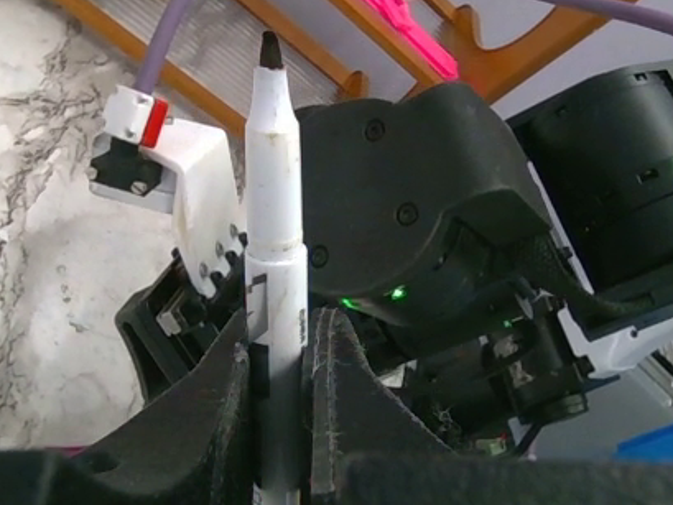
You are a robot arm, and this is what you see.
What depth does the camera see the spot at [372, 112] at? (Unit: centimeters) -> 20
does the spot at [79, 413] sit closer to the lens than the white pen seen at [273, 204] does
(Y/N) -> N
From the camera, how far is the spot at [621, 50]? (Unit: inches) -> 28
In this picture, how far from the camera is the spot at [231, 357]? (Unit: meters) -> 0.11
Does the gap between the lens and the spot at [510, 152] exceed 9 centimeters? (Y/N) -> Y
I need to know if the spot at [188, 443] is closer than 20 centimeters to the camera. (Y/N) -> Y
